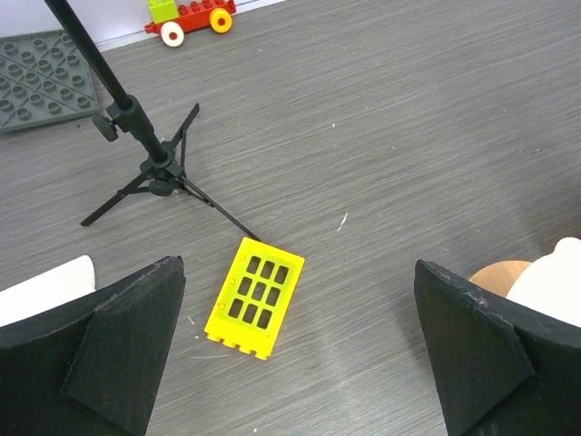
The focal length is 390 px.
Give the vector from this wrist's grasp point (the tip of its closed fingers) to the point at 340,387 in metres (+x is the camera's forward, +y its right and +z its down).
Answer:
(0.220, 0.045, 0.142)

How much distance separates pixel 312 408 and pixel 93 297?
0.311 metres

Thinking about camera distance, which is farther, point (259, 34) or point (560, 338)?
point (259, 34)

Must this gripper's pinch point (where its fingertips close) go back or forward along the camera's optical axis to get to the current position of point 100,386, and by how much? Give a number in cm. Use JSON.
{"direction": "back", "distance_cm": 5.9}

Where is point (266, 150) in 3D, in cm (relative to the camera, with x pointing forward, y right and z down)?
(46.1, -2.8, -7.9)

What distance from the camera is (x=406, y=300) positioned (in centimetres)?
39.8

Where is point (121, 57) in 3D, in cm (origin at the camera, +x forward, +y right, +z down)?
(51.0, -21.7, -20.6)

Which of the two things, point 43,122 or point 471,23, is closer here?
point 43,122

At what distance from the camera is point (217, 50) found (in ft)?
1.681

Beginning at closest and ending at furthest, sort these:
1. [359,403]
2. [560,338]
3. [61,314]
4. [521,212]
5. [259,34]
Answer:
[560,338] → [61,314] → [359,403] → [521,212] → [259,34]

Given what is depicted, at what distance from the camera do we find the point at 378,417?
0.360m

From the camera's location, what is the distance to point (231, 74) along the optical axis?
49.9cm

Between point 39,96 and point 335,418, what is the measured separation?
482mm

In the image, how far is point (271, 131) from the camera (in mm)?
470

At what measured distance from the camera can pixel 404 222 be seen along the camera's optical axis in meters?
0.427

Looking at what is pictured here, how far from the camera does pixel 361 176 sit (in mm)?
448

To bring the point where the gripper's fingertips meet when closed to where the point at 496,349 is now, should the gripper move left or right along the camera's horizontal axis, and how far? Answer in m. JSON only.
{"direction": "right", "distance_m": 0.043}

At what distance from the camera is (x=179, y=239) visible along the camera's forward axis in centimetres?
42.4

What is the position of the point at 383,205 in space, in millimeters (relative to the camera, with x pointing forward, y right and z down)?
(435, 104, -14)

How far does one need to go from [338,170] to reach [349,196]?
0.035m

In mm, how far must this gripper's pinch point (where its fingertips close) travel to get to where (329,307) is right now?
260

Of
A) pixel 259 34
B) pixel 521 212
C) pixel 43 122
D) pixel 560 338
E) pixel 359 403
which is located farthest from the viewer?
pixel 259 34

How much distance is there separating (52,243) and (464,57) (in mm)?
545

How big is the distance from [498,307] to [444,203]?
0.364 metres

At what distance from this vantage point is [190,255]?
16.43 inches

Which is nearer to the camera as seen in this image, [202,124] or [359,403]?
[359,403]

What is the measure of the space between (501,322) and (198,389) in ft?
1.135
